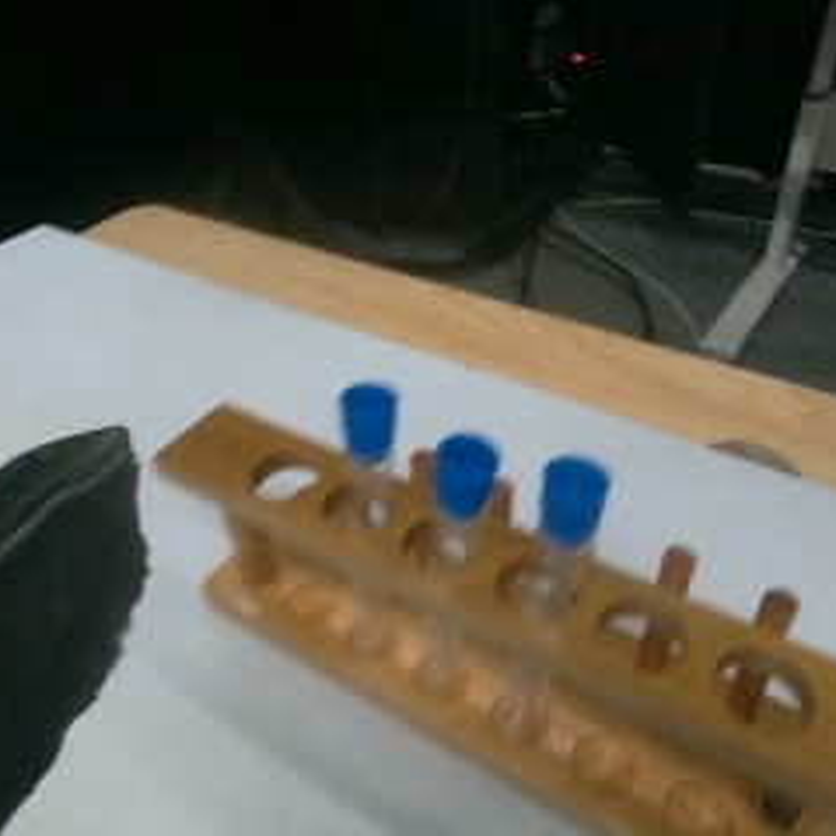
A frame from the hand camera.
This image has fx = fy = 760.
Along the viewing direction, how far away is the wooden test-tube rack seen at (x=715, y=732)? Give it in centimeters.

17.6 centimeters

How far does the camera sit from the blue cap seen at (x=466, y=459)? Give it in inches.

7.5 inches

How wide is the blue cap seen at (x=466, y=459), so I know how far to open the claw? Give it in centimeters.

1.5 centimeters

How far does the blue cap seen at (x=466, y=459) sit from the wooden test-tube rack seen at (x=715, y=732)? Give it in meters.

0.086 meters

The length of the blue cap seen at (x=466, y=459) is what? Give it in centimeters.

2.1 centimeters

